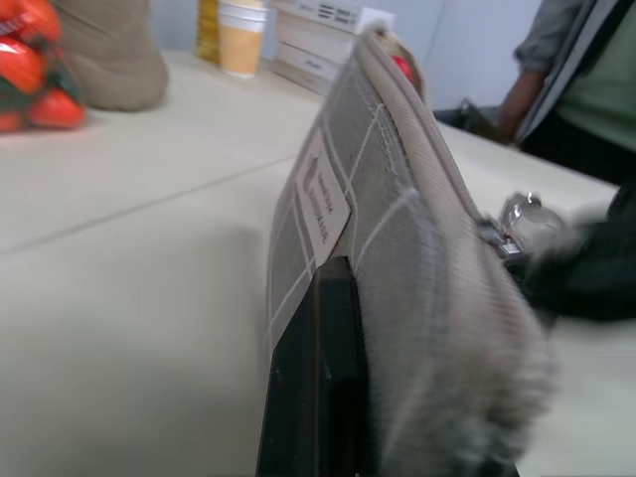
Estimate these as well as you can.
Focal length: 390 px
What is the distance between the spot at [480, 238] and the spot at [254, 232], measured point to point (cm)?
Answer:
roughly 20.2 cm
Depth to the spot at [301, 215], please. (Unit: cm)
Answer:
roughly 14.3 cm
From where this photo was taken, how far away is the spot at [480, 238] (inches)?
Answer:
roughly 2.7 in
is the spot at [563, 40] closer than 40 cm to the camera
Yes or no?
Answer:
no
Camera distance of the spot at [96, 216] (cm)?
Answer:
roughly 23.9 cm
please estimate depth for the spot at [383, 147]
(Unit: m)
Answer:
roughly 0.097 m
